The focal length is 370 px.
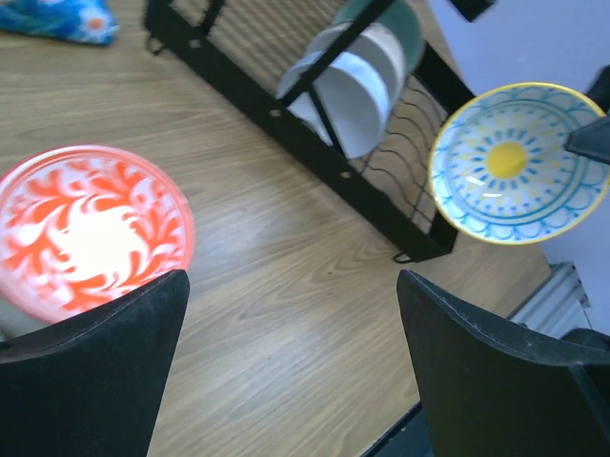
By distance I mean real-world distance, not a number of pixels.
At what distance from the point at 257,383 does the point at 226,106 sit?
0.29m

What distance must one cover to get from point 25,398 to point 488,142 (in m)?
0.33

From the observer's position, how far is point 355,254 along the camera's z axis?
17.69 inches

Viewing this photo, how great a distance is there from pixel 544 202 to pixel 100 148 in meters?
0.33

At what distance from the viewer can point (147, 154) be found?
349 mm

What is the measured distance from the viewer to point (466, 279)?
547mm

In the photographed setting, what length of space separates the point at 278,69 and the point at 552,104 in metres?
0.31

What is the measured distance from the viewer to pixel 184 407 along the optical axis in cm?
31.1

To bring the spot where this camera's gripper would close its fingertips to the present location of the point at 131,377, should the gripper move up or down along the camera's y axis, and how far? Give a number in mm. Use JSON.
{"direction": "down", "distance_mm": 22}

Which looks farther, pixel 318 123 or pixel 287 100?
pixel 318 123

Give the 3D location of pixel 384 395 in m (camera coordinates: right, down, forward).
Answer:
(0.087, 0.184, 0.419)

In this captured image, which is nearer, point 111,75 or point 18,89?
point 18,89

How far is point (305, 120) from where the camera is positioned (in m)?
0.38

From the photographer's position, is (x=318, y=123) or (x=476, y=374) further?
(x=318, y=123)

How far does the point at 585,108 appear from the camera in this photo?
252 millimetres

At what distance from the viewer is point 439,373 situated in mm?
103

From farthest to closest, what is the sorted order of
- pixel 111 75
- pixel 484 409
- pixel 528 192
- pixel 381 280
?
pixel 381 280, pixel 111 75, pixel 528 192, pixel 484 409

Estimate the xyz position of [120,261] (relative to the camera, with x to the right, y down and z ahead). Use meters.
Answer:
(-0.136, 0.021, 0.271)

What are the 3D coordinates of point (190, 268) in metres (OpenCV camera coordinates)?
(-0.108, 0.033, 0.343)

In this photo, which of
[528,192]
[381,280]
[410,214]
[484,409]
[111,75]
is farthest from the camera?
[410,214]

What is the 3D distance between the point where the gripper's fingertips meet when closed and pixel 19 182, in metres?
0.18

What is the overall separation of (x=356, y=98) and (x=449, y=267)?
0.30m

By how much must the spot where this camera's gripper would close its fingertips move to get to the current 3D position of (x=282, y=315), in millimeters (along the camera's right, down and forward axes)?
(-19, 65, 230)

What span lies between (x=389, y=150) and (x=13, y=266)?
442mm

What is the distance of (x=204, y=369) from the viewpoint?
326 mm

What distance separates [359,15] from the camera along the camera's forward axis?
0.27 m

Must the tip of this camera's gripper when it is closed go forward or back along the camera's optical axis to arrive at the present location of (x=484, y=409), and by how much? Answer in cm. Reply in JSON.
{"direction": "back", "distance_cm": 7.2}
